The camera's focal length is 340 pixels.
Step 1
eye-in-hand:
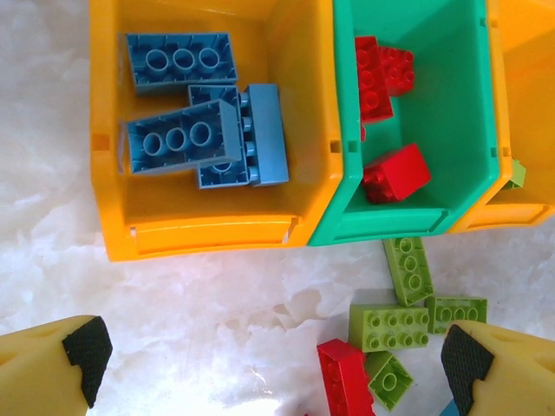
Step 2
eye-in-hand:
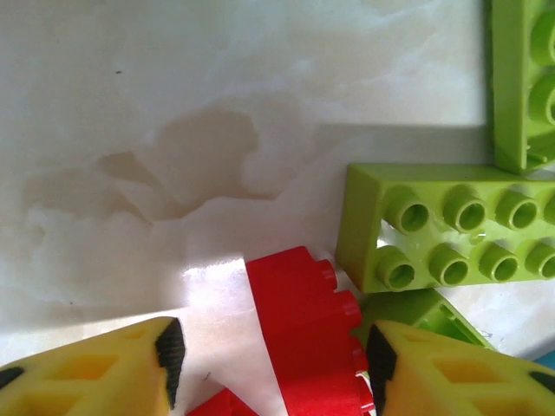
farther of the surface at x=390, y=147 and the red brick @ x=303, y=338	The surface at x=390, y=147
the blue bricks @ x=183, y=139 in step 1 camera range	19.5 centimeters
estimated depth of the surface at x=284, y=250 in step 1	25.4 centimeters
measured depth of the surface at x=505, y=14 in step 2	8.4 centimeters
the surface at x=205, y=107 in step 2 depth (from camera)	8.4 centimeters
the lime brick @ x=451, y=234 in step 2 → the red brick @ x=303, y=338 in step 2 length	4.8 centimeters
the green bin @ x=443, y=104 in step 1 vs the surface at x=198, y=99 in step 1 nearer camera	The surface at x=198, y=99 in step 1
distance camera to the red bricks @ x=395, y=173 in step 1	25.2 centimeters
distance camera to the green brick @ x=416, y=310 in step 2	9.8 centimeters
